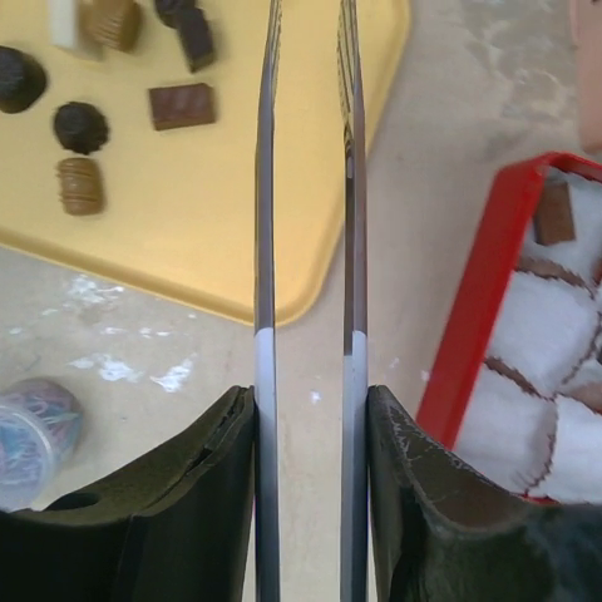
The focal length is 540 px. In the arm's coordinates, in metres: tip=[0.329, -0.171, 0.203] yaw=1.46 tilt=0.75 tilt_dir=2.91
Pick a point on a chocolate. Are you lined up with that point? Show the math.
Chocolate: at (82, 127)
Going straight down, the gripper lands at: (294, 322)
Error right in the picture ≈ -0.114 m
Error up in the picture ≈ 0.109 m
Picture right, in the arm's axes = (cos(yaw), sin(yaw)) = (cos(1.46), sin(1.46)) = (0.111, 0.994)
Picture up, in the arm's axes = (-sin(yaw), cos(yaw)) = (-0.994, 0.111)
Move = error right · picture right + error up · picture up = -0.114 · (0.111, 0.994) + 0.109 · (-0.994, 0.111) = (-0.121, -0.101) m
New position = tip + move = (0.329, -0.171) + (-0.121, -0.101) = (0.208, -0.272) m
Length of the move = √((-0.121)² + (-0.101)²) = 0.158 m
Lined up (within 0.02 m)? 0.158 ≥ 0.02, so no
